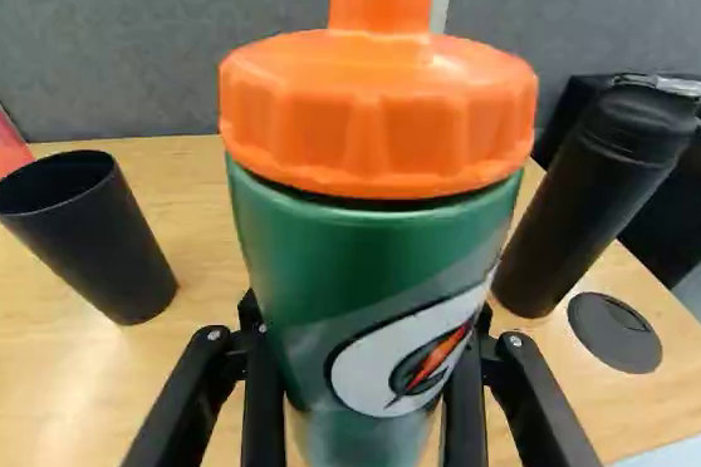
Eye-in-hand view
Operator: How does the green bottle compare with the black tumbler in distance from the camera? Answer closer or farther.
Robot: Closer.
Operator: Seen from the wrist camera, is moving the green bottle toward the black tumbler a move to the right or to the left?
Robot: Left.
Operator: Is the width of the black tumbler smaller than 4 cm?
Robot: No.
